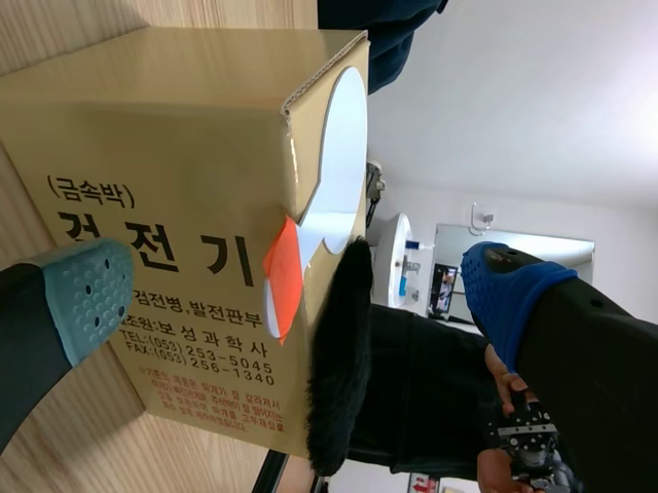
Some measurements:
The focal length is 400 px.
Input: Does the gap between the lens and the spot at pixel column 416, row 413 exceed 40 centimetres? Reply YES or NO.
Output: YES.
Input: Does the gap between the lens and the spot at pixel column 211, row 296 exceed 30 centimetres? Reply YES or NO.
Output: NO.
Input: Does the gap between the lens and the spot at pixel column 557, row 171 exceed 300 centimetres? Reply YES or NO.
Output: NO.
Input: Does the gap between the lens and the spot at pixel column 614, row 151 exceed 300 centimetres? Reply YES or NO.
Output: NO.
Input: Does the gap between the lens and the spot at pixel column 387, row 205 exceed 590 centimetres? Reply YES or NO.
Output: NO.
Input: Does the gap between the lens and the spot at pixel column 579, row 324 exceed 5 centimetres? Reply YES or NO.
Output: YES.
